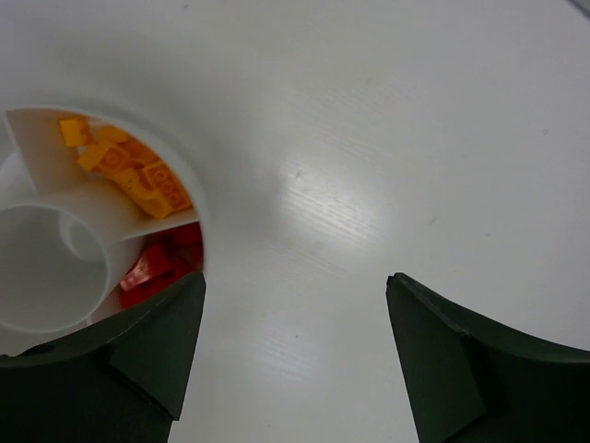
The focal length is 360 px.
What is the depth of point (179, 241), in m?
0.244
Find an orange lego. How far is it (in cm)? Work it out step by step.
Location: (75, 128)
Opposite edges: (71, 117), (79, 145)
Span in the image = √((79 - 71)² + (145 - 117)²) = 29 px
Actual span ≈ 1.7 cm
Depth = focal length × actual span / span in the image = 360 × 1.7 / 29 = 21.1 cm
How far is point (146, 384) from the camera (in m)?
0.091
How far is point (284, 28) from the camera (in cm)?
26.8
